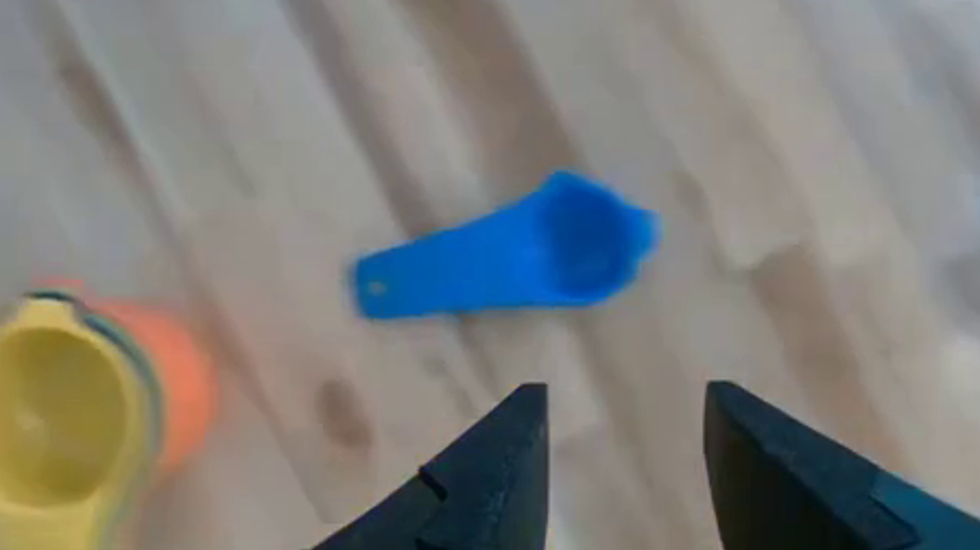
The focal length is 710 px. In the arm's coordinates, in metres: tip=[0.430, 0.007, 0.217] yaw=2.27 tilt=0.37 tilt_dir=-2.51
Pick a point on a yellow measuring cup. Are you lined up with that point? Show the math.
Yellow measuring cup: pixel (38, 404)
Going straight down, the gripper lands at: (579, 332)
Offset right in the image ≈ -0.212 m
Offset up in the image ≈ -0.025 m
Image right, in the arm's axes = (cos(yaw), sin(yaw)) = (cos(2.27), sin(2.27)) = (-0.644, 0.765)
Image up, in the arm's axes = (-sin(yaw), cos(yaw)) = (-0.765, -0.644)
Move = offset right × image right + offset up × image up = -0.212 × (-0.644, 0.765) + (-0.025) × (-0.765, -0.644) = (0.156, -0.146) m
New position = tip + move = (0.430, 0.007) + (0.156, -0.146) = (0.586, -0.139) m
Length of the move = √(0.156² + (-0.146)²) = 0.214 m
Lined up (within 0.02 m)? 0.214 ≥ 0.02, so no
